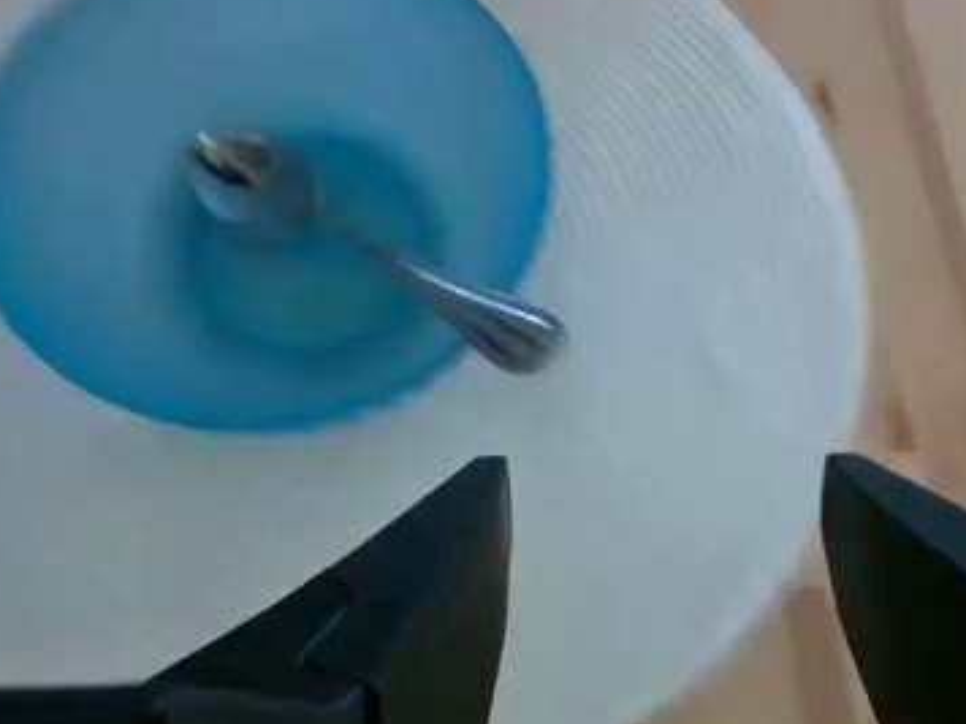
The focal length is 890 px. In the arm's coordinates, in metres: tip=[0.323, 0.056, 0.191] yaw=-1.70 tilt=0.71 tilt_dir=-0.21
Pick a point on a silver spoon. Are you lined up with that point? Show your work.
Silver spoon: at (256, 185)
Going straight down, the gripper lands at: (595, 611)
Offset right in the image ≈ -0.121 m
Offset up in the image ≈ 0.141 m
Image right, in the arm's axes = (cos(yaw), sin(yaw)) = (cos(-1.70), sin(-1.70)) = (-0.129, -0.992)
Image up, in the arm's axes = (-sin(yaw), cos(yaw)) = (0.992, -0.129)
Move = offset right · image right + offset up · image up = -0.121 · (-0.129, -0.992) + 0.141 · (0.992, -0.129) = (0.155, 0.102) m
Goal = tip + move = (0.323, 0.056) + (0.155, 0.102) = (0.478, 0.158) m
Length of the move = √(0.155² + 0.102²) = 0.186 m
Lined up (within 0.02 m)? 0.186 ≥ 0.02, so no
